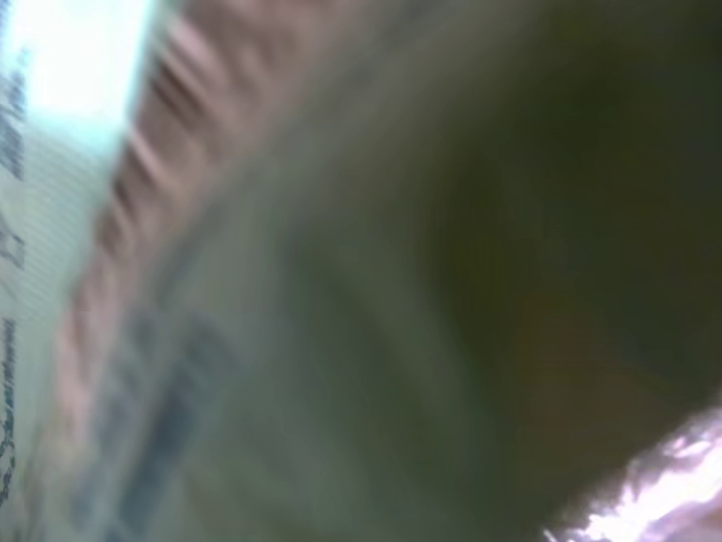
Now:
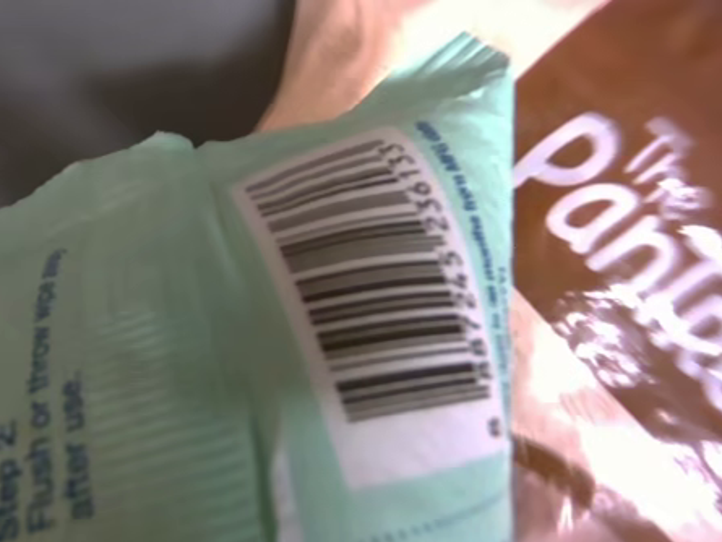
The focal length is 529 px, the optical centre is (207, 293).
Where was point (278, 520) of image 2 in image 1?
moved
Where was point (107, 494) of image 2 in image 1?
moved
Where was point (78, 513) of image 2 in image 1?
moved
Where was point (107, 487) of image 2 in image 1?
moved
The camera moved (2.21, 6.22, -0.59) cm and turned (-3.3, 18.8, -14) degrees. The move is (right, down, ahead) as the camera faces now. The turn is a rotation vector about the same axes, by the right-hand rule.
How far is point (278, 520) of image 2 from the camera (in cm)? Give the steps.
Same point in image 1: it moved, so can't triangulate
Depth by eye ≈ 5.7 cm
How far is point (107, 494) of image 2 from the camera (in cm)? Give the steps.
Same point in image 1: it moved, so can't triangulate
Depth by eye ≈ 5.7 cm
